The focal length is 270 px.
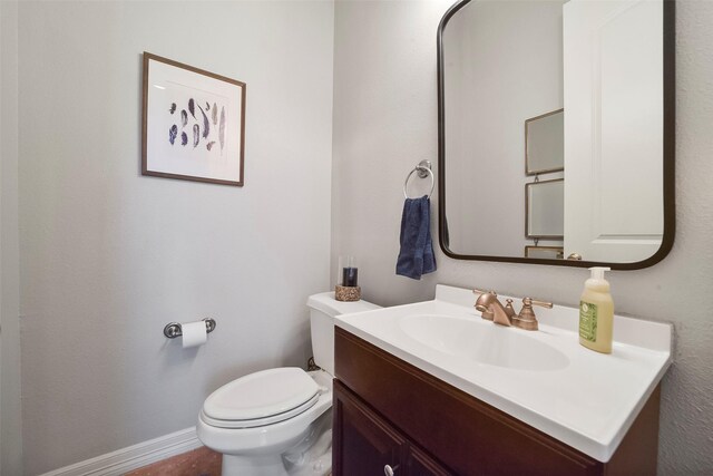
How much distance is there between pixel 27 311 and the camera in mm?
1021

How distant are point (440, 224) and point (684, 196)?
0.60m

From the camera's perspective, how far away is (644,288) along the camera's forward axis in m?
0.62

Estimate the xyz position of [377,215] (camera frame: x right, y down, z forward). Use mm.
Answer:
(105, -114, 1385)

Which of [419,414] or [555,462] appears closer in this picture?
[555,462]

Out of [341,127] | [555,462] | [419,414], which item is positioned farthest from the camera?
[341,127]

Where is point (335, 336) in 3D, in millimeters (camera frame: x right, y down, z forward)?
(-61, 292, 808)

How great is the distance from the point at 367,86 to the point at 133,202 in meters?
1.25

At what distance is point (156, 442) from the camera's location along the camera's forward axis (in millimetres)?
1249

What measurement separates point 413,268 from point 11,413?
1.56 m

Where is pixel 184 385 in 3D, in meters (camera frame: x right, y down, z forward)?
(-0.83, 0.71, 1.31)

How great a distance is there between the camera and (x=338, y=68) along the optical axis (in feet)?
5.53

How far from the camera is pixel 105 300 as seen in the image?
1139mm

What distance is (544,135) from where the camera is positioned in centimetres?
79

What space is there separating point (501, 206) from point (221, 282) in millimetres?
1305

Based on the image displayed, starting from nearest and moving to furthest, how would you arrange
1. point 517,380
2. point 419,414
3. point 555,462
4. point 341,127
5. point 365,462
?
point 555,462 → point 517,380 → point 419,414 → point 365,462 → point 341,127

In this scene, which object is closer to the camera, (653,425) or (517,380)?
(517,380)

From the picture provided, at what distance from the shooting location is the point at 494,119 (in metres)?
0.92

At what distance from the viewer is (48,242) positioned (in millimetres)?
1047

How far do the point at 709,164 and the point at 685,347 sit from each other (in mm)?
380

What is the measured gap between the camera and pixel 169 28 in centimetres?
123

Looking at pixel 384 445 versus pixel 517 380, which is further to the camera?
pixel 384 445

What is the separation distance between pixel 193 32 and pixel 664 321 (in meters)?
1.98
